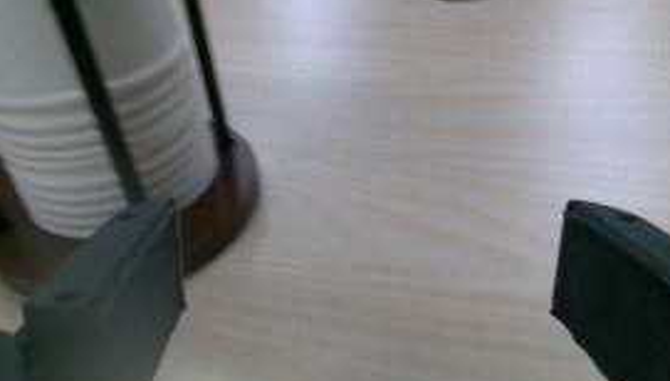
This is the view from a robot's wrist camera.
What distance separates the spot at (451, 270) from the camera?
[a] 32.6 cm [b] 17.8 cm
b
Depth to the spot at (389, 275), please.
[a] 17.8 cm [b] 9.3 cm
a
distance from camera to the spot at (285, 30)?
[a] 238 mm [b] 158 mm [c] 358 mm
c
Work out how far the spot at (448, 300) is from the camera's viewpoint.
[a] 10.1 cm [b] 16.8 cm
b
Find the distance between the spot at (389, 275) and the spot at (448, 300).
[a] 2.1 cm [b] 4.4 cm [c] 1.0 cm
a
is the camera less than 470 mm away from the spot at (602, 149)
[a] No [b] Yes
b
